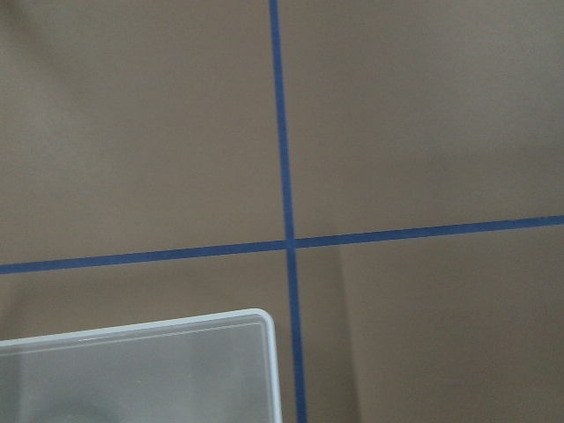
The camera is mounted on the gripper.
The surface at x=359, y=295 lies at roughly 41.8 centimetres from the camera.
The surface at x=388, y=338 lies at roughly 40.9 centimetres from the camera.
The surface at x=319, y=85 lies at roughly 46.4 centimetres from the camera.
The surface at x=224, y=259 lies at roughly 42.9 centimetres from the camera.
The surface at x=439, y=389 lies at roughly 39.9 centimetres from the camera.
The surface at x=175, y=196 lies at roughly 44.4 centimetres from the camera.
